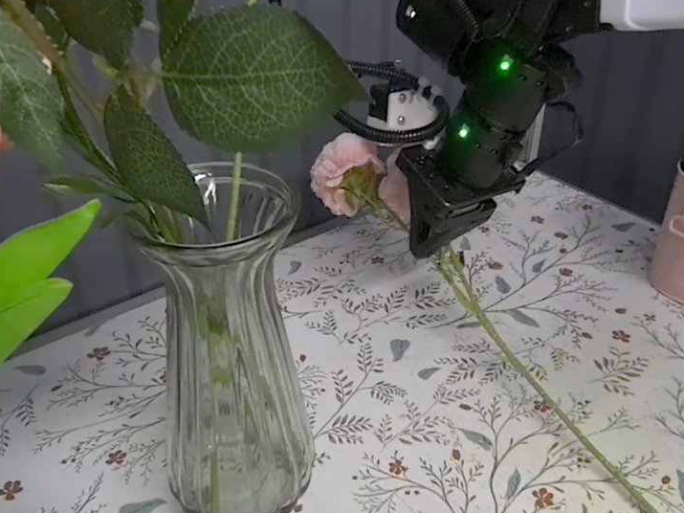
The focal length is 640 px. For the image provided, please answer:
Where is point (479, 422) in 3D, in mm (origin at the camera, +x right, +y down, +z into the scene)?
(110, 126, 507)

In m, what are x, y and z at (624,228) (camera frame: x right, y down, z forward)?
(0.332, -0.028, 0.762)

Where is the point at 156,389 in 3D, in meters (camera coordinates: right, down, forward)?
(-0.158, 0.107, 0.540)

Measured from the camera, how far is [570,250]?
719mm

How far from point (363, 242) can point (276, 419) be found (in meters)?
0.36

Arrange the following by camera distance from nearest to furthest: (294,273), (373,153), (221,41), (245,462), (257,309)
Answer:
(221,41)
(257,309)
(245,462)
(373,153)
(294,273)

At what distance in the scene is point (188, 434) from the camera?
0.39 m

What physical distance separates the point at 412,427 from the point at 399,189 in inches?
7.42

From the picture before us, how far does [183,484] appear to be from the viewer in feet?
1.36

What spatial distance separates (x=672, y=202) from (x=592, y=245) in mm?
119

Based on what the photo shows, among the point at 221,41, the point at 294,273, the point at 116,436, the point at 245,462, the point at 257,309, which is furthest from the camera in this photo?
the point at 294,273

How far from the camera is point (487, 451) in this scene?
483 mm

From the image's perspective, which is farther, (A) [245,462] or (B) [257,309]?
(A) [245,462]

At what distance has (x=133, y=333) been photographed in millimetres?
602

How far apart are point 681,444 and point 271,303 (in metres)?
0.34

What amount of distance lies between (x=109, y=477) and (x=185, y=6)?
0.37 metres

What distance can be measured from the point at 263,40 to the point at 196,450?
26.7 centimetres

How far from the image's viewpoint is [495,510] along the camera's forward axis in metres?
0.44

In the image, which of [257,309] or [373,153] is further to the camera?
[373,153]

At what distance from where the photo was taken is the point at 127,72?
227 mm

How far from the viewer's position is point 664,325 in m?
0.61

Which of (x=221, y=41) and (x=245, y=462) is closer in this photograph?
(x=221, y=41)

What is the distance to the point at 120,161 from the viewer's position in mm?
237
